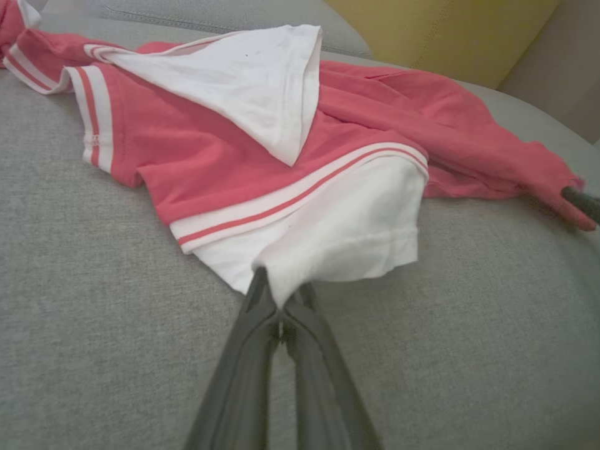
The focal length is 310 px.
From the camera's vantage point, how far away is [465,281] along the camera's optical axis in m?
0.20

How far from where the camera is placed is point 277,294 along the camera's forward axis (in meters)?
0.08

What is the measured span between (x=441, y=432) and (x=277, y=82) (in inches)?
8.48

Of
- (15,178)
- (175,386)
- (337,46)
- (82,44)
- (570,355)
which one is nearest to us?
(175,386)

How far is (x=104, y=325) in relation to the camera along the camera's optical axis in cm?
11.5

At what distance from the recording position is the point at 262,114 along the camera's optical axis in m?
0.18

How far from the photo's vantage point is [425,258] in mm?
196

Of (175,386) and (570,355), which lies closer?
(175,386)

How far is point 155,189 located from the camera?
0.496 feet

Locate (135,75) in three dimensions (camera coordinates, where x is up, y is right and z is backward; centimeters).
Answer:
(8.5, -9.4, -16.9)

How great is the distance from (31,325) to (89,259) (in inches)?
1.32

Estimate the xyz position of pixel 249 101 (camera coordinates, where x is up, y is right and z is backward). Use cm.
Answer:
(7.3, -3.0, -18.3)

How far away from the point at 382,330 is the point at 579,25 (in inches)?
34.01

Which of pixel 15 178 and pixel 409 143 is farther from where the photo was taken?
pixel 409 143

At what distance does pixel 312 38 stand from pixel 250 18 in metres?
0.39

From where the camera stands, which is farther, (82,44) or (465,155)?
(465,155)

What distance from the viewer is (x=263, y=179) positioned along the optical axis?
0.18m

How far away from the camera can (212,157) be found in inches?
6.62

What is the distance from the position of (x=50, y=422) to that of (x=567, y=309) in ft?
1.01

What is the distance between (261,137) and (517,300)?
0.646ft

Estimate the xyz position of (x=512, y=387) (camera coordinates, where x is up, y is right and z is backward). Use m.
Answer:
(-0.093, 0.122, -0.175)

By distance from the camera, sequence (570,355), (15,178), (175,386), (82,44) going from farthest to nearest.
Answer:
(570,355) > (82,44) > (15,178) > (175,386)

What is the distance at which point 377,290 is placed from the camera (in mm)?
170
